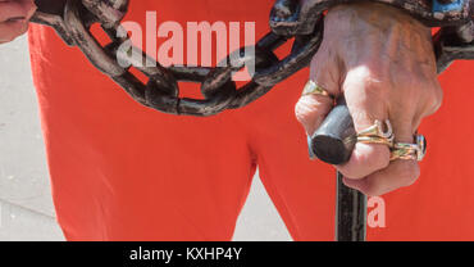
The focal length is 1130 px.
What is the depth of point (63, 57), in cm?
135.9
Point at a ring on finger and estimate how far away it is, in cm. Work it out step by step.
Pixel: (409, 149)
Opposite edges: (390, 155), (425, 144)
Size in pixels = √((425 − 390)² + (155 − 144)²) = 37 px
Real size ≈ 3.2 cm
Distance = focal length × real size ÷ size in pixels = 1130 × 3.2 ÷ 37 = 97.7 cm
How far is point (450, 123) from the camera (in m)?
1.237
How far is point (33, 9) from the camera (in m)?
1.089
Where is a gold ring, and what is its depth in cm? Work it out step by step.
Pixel: (377, 134)
Opposite edges: (356, 136), (392, 131)
Size in pixels = √((392 − 356)² + (136 − 131)²) = 36 px
Real size ≈ 3.0 cm
Distance = focal length × real size ÷ size in pixels = 1130 × 3.0 ÷ 36 = 94.2 cm
